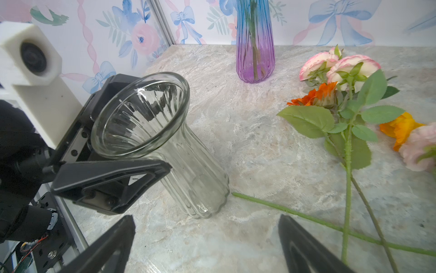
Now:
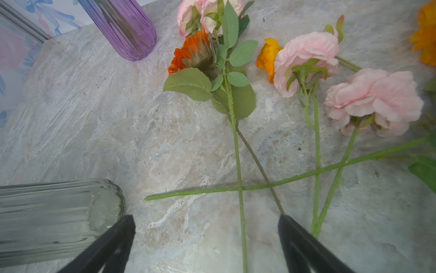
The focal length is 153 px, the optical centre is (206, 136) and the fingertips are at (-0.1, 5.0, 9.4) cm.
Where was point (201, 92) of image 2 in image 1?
[312, 129]
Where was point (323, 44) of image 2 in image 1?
out of view
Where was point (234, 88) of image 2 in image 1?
[353, 139]
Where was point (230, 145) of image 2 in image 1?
[332, 186]
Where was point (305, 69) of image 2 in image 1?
out of view
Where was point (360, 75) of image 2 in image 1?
out of view
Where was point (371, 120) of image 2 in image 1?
out of view
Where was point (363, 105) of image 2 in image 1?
out of view
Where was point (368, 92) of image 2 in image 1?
out of view
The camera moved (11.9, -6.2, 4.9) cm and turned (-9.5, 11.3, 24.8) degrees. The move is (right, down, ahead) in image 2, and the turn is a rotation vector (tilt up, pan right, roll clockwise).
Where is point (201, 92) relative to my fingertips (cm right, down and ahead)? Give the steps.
In image 1: (312, 129)
Lens distortion: small
Corrected for the turn = (312, 129) rotated by (9.5, -11.3, -24.8) degrees = (260, 70)
Disparity in x = 260 - 201 = 59 px
Pixels from centre = 260 - 206 = 54 px
Depth = (focal length · move right - pixels from centre · move ahead) / disparity = (153 · 11.9 - 54 · 4.9) / 59 = (1820.7 - 264.6) / 59 = 1556.1 / 59 = 26.4 cm
Right of the camera ≈ -0.8 cm
Down from the camera ≈ -7.1 cm
Offset = (right, down, depth) - fingertips = (-0.8, -7.1, 26.4) - (-0.1, 5.0, 9.4) = (-0.7, -12.1, 17.0) cm
Is that point where the fingertips would close? no
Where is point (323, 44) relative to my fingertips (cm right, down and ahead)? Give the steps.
In image 1: out of view, so can't triangulate
Depth ≈ 17.5 cm
Right of the camera ≈ 13.5 cm
Down from the camera ≈ -9.9 cm
Offset = (right, down, depth) - fingertips = (13.5, -9.9, 17.5) - (-0.1, 5.0, 9.4) = (13.6, -14.9, 8.1) cm
Is that point where the fingertips would close? no
